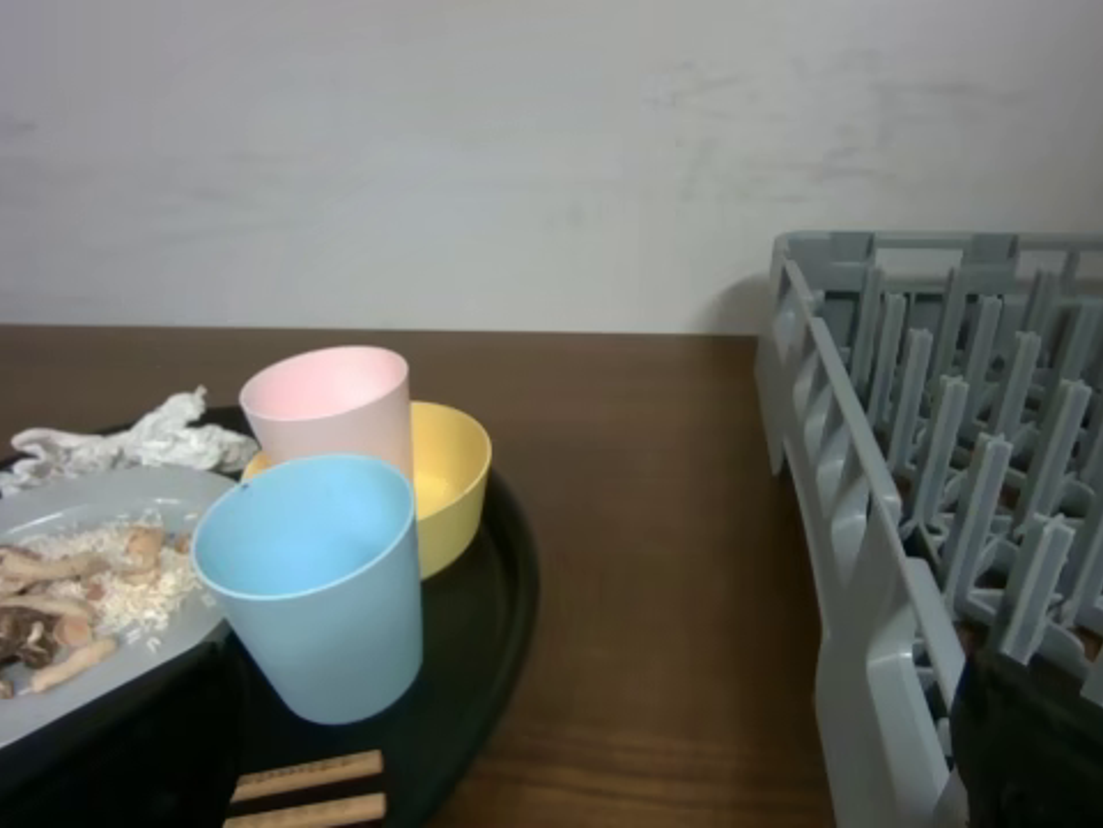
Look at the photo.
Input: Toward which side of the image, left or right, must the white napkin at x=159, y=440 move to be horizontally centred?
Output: right
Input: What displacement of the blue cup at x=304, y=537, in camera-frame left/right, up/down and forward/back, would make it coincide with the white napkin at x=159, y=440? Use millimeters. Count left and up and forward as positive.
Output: +137, +34, +131
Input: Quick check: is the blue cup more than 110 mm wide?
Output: no
